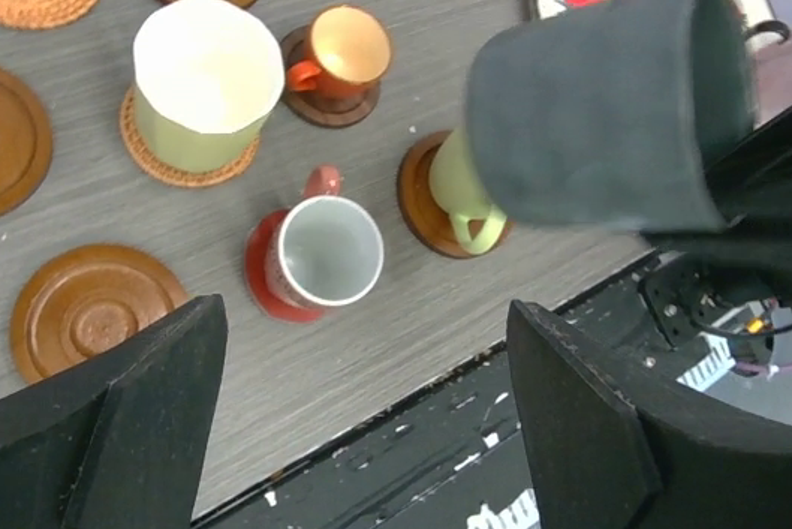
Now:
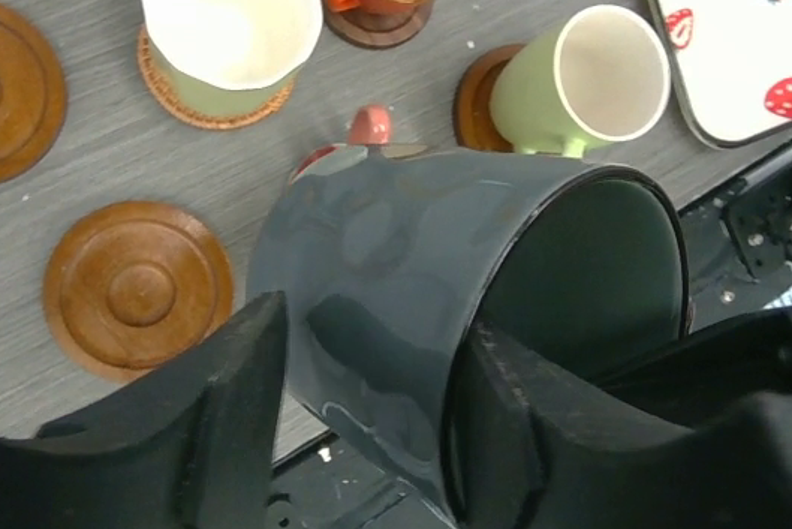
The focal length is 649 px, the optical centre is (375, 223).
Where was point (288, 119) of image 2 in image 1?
[249, 182]
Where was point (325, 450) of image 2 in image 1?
[271, 493]
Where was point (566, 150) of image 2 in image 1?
[491, 216]
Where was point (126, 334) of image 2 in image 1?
hidden
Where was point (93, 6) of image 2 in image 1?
[83, 77]
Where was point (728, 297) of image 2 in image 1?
[649, 362]
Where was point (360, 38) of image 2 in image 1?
[315, 117]
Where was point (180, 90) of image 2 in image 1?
[156, 146]
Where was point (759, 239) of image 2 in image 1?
[674, 309]
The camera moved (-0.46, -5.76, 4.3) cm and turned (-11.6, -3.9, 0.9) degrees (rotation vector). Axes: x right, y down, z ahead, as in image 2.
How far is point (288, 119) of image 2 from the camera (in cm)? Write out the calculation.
Match in image 1: (249, 182)
Lens distortion: small
Corrected for the turn = (249, 182) rotated by (11.6, 3.9, -0.9) degrees = (289, 49)
Shift in y = 49 − 119 = -70 px
Pixels from centre = 49 − 223 = -174 px
Depth = (focal length × move down − pixels from centre × move ahead) / shift = (649 × (-5.76) − (-174) × 4.3) / (-70) = (-3738.24 − (-748.2)) / (-70) = -2990.04 / (-70) = 42.7 cm
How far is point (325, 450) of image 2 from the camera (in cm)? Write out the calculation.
Match in image 1: (271, 493)
Lens distortion: small
Corrected for the turn = (271, 493) rotated by (11.6, 3.9, -0.9) degrees = (324, 349)
Shift in y = 349 − 450 = -101 px
Pixels from centre = 349 − 223 = 126 px
Depth = (focal length × move down − pixels from centre × move ahead) / shift = (649 × (-5.76) − 126 × 4.3) / (-101) = (-3738.24 − 541.8) / (-101) = -4280.04 / (-101) = 42.4 cm
